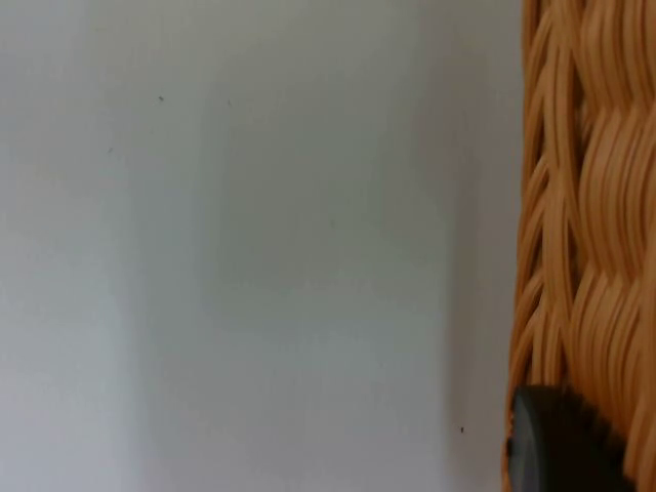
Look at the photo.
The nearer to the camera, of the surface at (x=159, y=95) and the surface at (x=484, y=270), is the surface at (x=159, y=95).
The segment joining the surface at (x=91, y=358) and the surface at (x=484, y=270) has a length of 14.0 centimetres.
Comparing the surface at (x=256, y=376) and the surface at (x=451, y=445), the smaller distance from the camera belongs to the surface at (x=256, y=376).
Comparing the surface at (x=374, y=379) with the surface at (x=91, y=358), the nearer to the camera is the surface at (x=91, y=358).
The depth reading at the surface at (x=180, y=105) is 18.5 centimetres.
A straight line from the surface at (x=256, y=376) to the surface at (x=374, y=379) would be 4.5 centimetres long.
